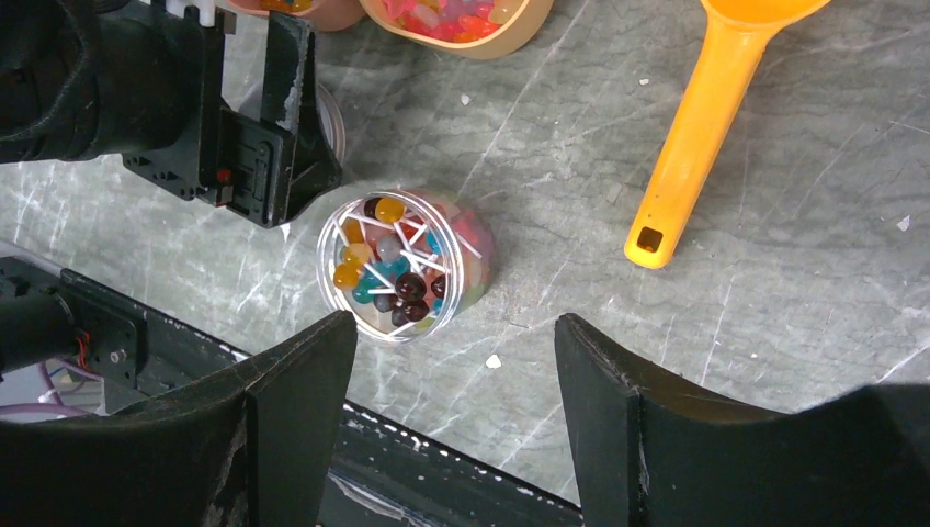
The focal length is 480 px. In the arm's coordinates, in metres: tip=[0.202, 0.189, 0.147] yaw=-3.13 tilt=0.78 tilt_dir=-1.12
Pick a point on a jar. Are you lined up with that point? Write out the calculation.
Jar: at (405, 247)
Going straight down, the gripper lands at: (558, 254)
Error right in the image ≈ -0.068 m
Error up in the image ≈ 0.008 m
Image right, in the arm's axes = (cos(yaw), sin(yaw)) = (cos(-3.13), sin(-3.13)) = (-1.000, -0.012)
Image up, in the arm's axes = (-sin(yaw), cos(yaw)) = (0.012, -1.000)
Move = error right × image right + error up × image up = -0.068 × (-1.000, -0.012) + 0.008 × (0.012, -1.000) = (0.068, -0.007) m
Target = tip + move = (0.202, 0.189) + (0.068, -0.007) = (0.270, 0.182) m
Length of the move = √(0.068² + (-0.007)²) = 0.068 m
Lined up (within 0.02 m)? 0.068 ≥ 0.02, so no
